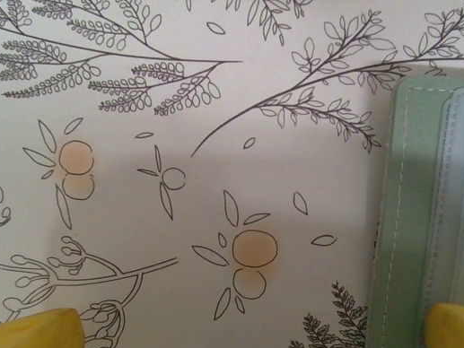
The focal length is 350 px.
What's the left-right and up-down distance between where the gripper is pointing and the dull-green card holder located at (437, 112)? Tell me briefly.
4.5 cm to the right and 5.3 cm up, then it's aligned.
Depth reading at the dull-green card holder located at (437, 112)? Tell me briefly.
8.5 cm.
